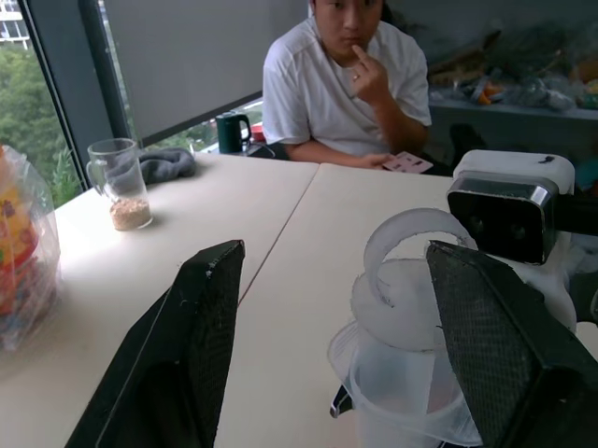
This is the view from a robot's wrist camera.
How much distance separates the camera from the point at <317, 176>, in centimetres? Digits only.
72.5
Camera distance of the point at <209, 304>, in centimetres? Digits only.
7.2
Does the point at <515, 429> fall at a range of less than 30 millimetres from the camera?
nope
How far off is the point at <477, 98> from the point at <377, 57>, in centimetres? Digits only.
65.3
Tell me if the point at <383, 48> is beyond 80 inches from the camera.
nope
